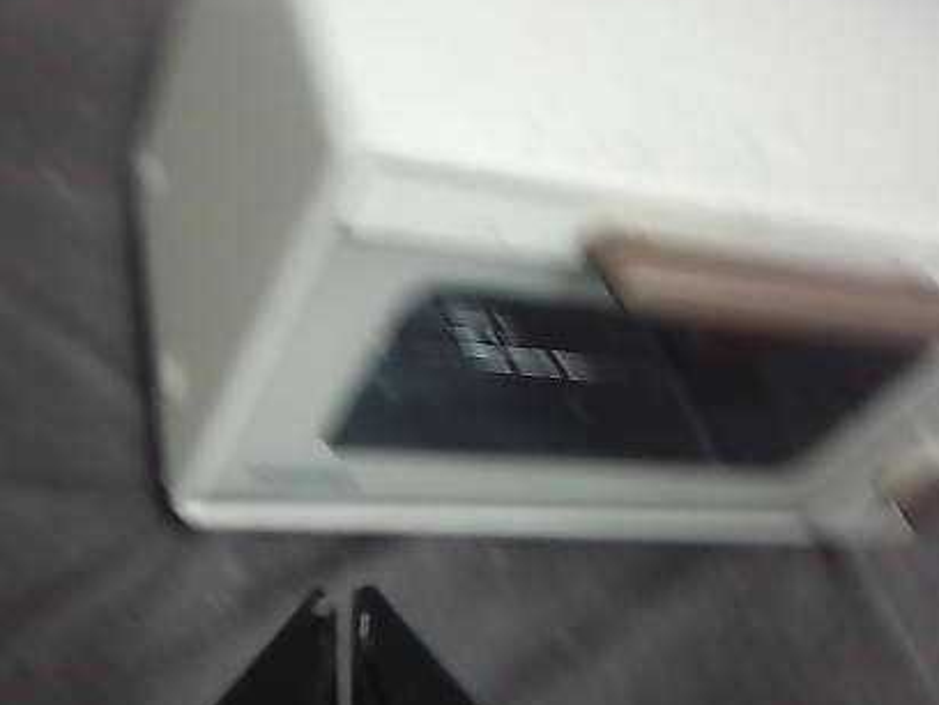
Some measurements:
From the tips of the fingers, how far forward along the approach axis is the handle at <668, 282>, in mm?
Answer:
About 157 mm
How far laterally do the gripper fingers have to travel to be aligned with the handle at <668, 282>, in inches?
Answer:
Right 3.4 in
